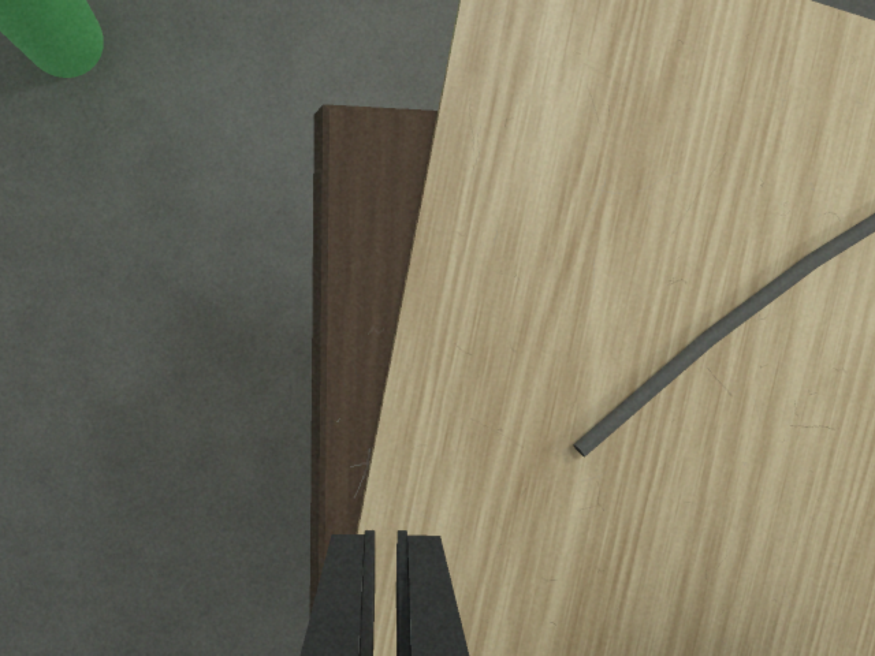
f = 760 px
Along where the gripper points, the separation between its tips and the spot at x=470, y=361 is 5.4 inches.
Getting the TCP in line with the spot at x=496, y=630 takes 1.7 inches right and 5.5 inches down.
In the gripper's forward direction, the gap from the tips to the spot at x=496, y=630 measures 4.0 inches.
